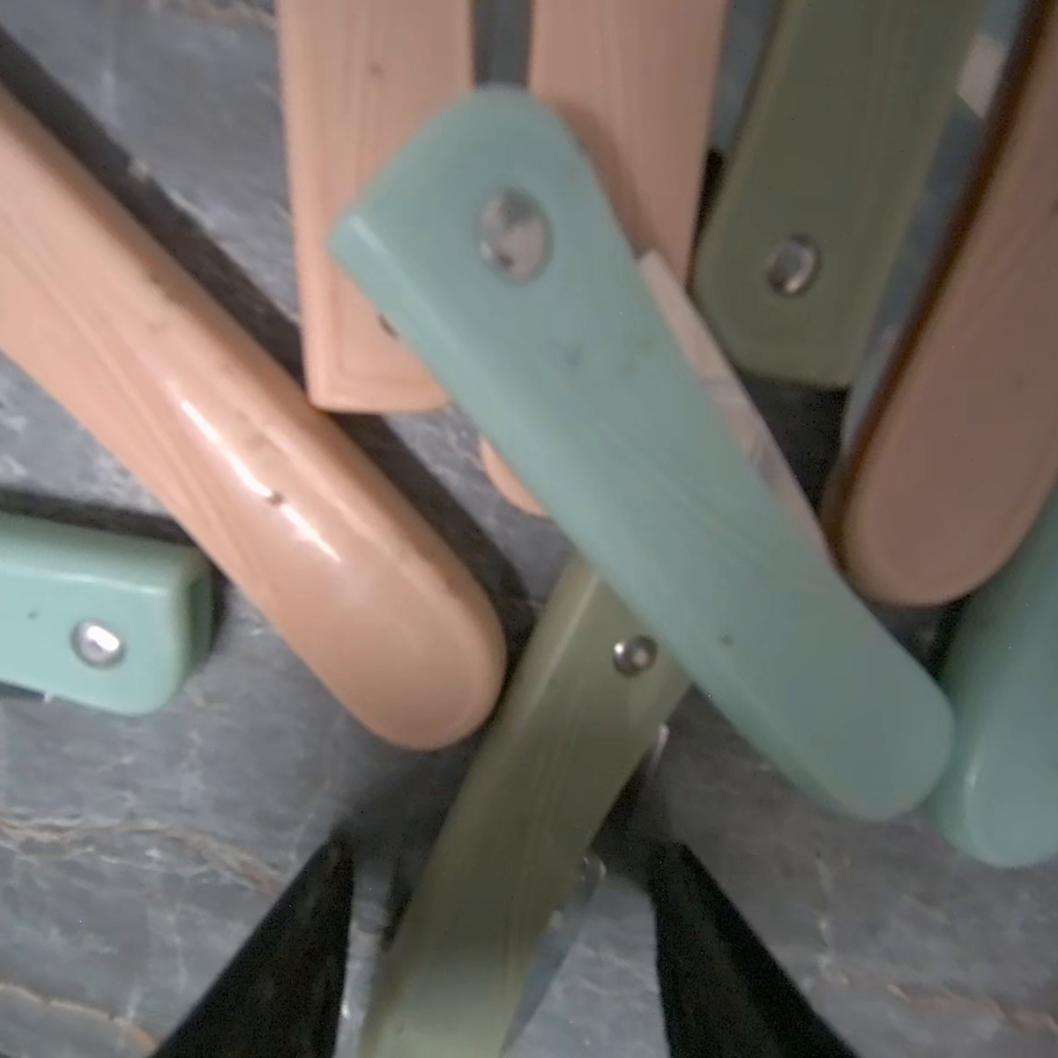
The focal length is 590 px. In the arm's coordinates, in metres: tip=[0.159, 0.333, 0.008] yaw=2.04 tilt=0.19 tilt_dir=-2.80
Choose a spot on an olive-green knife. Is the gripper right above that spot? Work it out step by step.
Olive-green knife: pixel (522, 825)
Going straight down, the gripper lands at: (515, 869)
Error right in the picture: about 0.001 m
Error up in the picture: about 0.017 m
Picture right, in the arm's axes = (cos(yaw), sin(yaw)) = (cos(2.04), sin(2.04)) = (-0.452, 0.892)
Picture up, in the arm's axes = (-sin(yaw), cos(yaw)) = (-0.892, -0.452)
Move = error right * picture right + error up * picture up = 0.001 * (-0.452, 0.892) + 0.017 * (-0.892, -0.452) = (-0.016, -0.007) m
Goal = tip + move = (0.159, 0.333) + (-0.016, -0.007) = (0.143, 0.326) m
Length of the move = sqrt((-0.016)^2 + (-0.007)^2) = 0.017 m
Lined up (within 0.02 m)? 0.017 < 0.02, so yes
